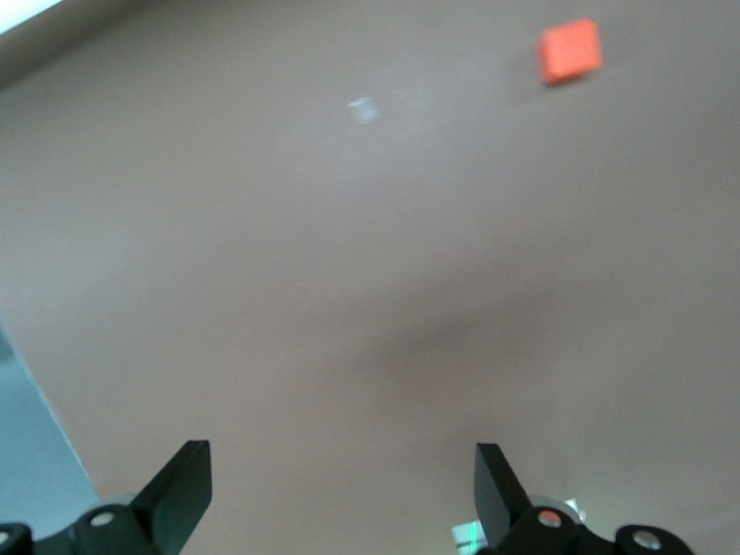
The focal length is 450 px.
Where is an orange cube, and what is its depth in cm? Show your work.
Position in the image: (569, 49)
Edge pixels: (561, 25), (576, 76)
Span in pixels = √((576 - 561)² + (76 - 25)²) = 53 px
Physical span ≈ 5.6 cm
Depth = focal length × physical span / span in pixels = 450 × 5.6 / 53 = 47.5 cm
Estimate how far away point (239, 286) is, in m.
0.656
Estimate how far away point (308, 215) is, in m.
0.619
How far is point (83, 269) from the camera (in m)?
0.679
